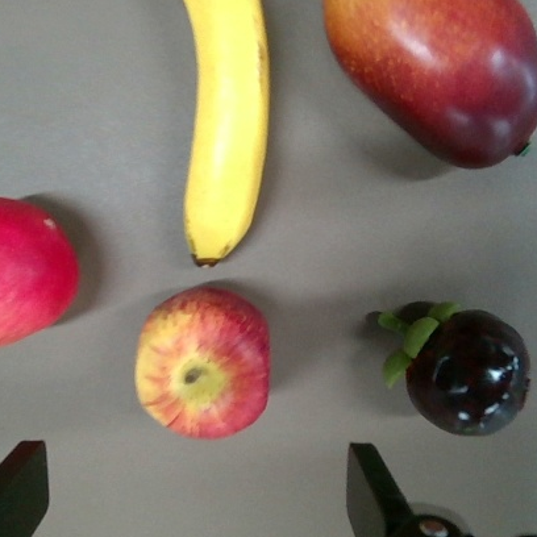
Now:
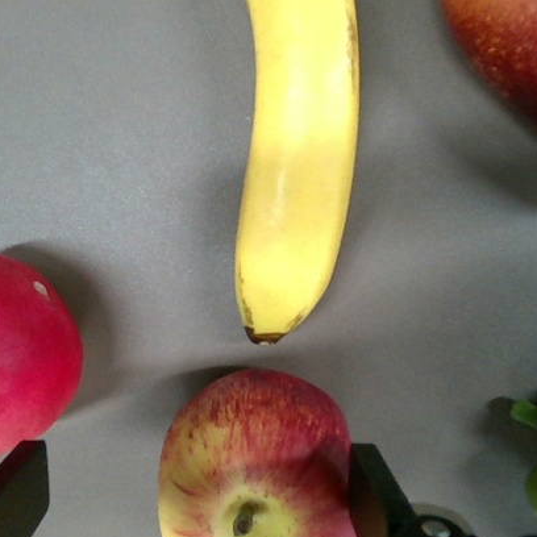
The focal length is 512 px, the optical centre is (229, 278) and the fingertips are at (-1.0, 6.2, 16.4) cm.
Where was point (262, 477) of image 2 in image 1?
[208, 348]
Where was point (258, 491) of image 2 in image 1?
[204, 357]
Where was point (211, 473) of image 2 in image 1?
[176, 341]
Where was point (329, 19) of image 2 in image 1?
[246, 45]
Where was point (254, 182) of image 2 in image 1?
[196, 153]
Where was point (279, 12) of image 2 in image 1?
[212, 39]
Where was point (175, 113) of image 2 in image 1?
[146, 102]
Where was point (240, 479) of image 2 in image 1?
[194, 348]
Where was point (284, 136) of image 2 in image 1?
[216, 122]
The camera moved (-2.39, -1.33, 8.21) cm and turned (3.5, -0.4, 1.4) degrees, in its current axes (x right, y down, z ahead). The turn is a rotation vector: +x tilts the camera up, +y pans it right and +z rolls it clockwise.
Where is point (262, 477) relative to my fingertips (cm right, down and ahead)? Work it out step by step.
Same point in image 1: (208, 348)
Lens distortion: small
With the camera's turn undone = (208, 348) rotated by (-3.5, 0.4, -1.4) degrees = (213, 381)
Parallax in y = 381 - 477 = -96 px
Pixels from centre = 381 - 278 = 103 px
Depth = (focal length * move down - pixels from centre * move ahead) / parallax = (512 * (-1.33) - 103 * 8.21) / (-96) = (-680.96 - 845.63) / (-96) = -1526.59 / (-96) = 15.9 cm
Right of the camera = (x - centre x) * depth / focal length = (262 - 229) * 15.9 / 512 = 1.0 cm
Down from the camera = (y - centre y) * depth / focal length = (477 - 278) * 15.9 / 512 = 6.2 cm
From the fingertips = (right, down, depth) - fingertips = (1.0, 6.2, 15.9) - (-1.0, 6.2, 16.4) = (2.0, 0.0, -0.5) cm
Between the fingers? maybe
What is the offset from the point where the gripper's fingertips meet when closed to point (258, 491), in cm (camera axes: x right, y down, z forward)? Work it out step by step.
Same point in image 1: (204, 357)
Lens distortion: small
With the camera's turn undone = (204, 357) rotated by (-3.5, 0.4, -1.4) degrees = (210, 390)
Parallax in y = 390 - 491 = -101 px
Pixels from centre = 390 - 278 = 112 px
Depth = (focal length * move down - pixels from centre * move ahead) / parallax = (512 * (-1.33) - 112 * 8.21) / (-101) = (-680.96 - 919.52) / (-101) = -1600.48 / (-101) = 15.8 cm
Right of the camera = (x - centre x) * depth / focal length = (258 - 229) * 15.8 / 512 = 0.9 cm
Down from the camera = (y - centre y) * depth / focal length = (491 - 278) * 15.8 / 512 = 6.6 cm
From the fingertips = (right, down, depth) - fingertips = (0.9, 6.6, 15.8) - (-1.0, 6.2, 16.4) = (1.9, 0.4, -0.6) cm
Between the fingers? yes
